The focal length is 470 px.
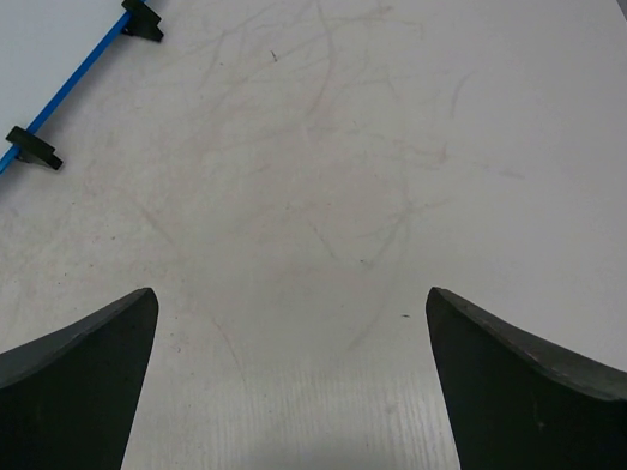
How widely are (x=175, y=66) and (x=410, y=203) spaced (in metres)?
0.235

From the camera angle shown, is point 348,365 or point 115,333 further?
point 348,365

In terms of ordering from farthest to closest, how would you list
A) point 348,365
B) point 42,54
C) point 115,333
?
point 42,54
point 348,365
point 115,333

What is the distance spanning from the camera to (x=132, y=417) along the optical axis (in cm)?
12.7

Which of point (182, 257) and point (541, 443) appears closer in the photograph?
point (541, 443)

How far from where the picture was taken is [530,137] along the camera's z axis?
0.359m

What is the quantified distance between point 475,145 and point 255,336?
0.704ft

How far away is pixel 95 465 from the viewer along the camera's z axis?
0.103 m

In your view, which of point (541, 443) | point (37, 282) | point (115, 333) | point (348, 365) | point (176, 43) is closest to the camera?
point (541, 443)

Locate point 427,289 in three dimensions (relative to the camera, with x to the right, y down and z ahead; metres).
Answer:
(0.075, 0.036, 0.311)

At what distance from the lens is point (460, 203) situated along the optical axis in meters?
0.337

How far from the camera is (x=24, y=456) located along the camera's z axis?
2.97 inches

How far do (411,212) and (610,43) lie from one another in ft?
0.762

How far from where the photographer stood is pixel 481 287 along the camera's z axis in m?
0.310

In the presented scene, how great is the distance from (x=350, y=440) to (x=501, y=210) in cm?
18.7

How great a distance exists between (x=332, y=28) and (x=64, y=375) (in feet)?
1.291

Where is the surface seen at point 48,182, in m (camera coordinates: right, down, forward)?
(-0.208, -0.041, 0.358)

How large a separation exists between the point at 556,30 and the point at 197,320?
0.376 metres

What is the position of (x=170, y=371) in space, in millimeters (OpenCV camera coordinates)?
(-91, 87, 293)

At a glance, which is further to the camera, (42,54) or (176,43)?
(176,43)

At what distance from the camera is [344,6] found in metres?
0.427

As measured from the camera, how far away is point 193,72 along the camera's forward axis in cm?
40.1

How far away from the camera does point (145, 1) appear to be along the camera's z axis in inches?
17.38
